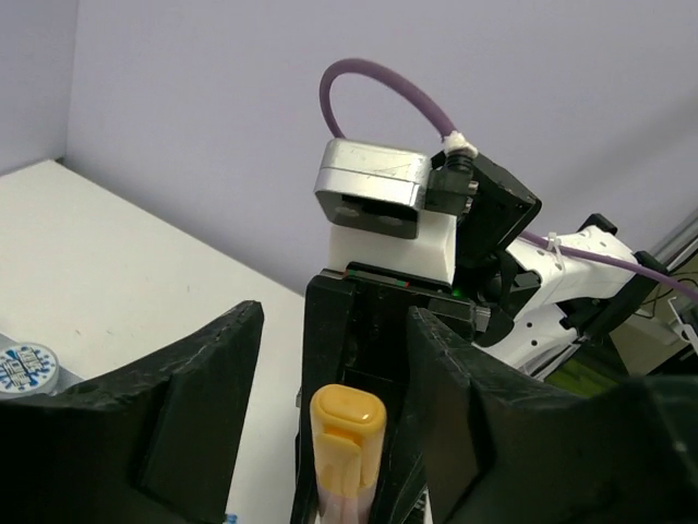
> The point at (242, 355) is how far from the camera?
Approx. 130 mm
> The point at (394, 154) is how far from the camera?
Approx. 163 mm
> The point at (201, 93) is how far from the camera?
Approx. 708 mm
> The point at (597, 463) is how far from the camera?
Approx. 42 mm
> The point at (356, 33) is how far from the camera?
Approx. 612 mm
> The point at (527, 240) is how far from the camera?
Approx. 378 mm
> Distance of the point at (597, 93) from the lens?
Approx. 577 mm
